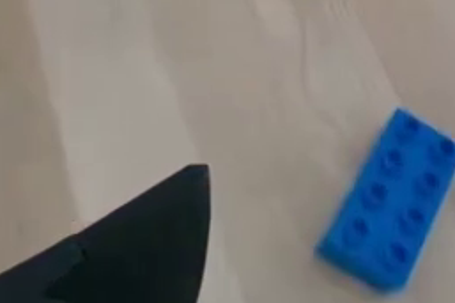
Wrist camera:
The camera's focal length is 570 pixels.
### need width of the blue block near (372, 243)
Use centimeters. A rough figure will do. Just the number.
3

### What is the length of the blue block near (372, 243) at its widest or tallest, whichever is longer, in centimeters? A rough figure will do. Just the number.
6

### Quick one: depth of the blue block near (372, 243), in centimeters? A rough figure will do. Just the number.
20

